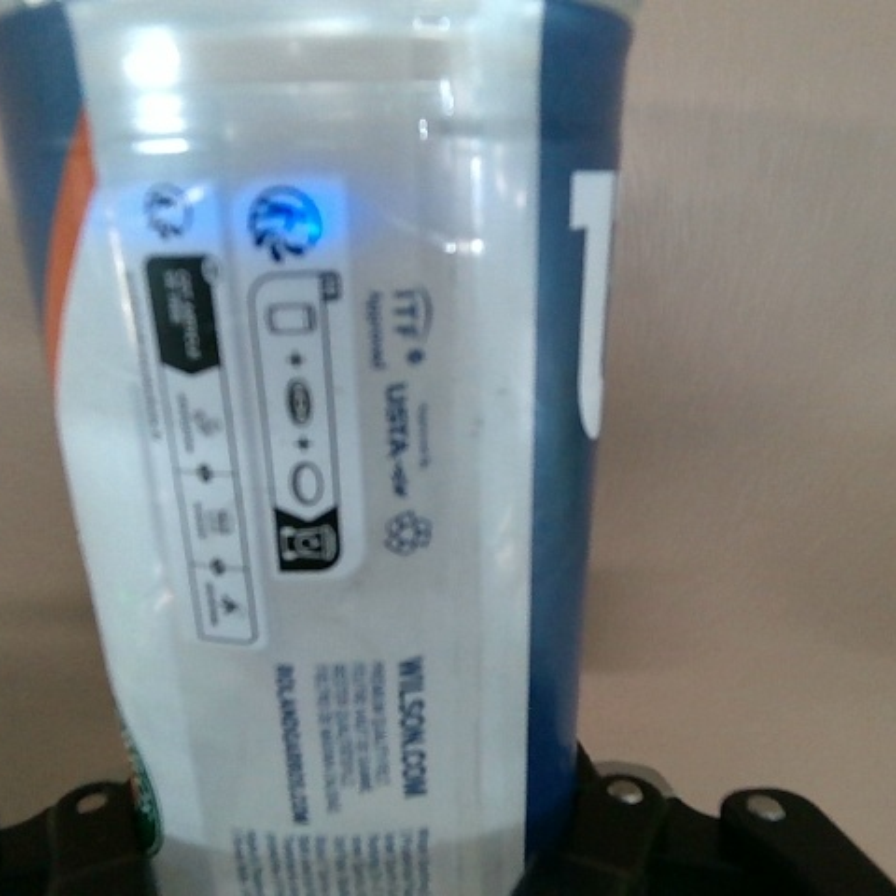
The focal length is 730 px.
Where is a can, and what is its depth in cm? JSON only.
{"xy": [318, 223], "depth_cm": 7.0}
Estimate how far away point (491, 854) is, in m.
0.095
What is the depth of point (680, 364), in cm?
17.0
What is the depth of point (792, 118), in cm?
15.3
